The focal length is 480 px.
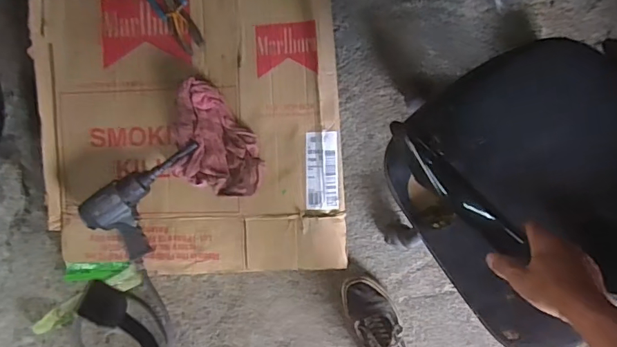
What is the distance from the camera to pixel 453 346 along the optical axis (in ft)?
3.655

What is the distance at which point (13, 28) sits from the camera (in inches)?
47.95

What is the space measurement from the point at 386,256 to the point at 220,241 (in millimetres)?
398

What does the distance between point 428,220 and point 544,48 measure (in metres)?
0.324

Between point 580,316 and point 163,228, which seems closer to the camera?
point 580,316

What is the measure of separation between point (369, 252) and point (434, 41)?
1.686 ft

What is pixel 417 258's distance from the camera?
1117 millimetres

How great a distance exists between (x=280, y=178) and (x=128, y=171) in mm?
379

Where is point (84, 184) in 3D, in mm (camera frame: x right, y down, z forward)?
(-550, 28, 1172)

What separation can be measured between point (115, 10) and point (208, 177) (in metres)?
0.472

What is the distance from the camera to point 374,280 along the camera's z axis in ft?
3.555

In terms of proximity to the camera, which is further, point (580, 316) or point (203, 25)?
point (203, 25)

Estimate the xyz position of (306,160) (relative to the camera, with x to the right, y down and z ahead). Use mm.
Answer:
(-5, -31, 1105)

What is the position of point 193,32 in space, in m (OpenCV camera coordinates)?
(-0.276, -0.340, 1.147)

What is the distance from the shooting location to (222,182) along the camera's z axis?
112.5 centimetres

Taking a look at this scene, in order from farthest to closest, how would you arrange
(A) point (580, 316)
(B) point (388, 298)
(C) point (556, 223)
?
(B) point (388, 298)
(C) point (556, 223)
(A) point (580, 316)

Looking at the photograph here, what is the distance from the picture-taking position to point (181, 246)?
1.155 meters

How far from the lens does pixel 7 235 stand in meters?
1.239

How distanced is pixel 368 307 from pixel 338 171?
12.18 inches

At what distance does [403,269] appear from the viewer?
1119 mm

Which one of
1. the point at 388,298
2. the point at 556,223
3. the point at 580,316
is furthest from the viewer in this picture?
the point at 388,298

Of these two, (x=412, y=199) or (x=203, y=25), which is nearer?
(x=412, y=199)

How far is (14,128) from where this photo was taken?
1.224m
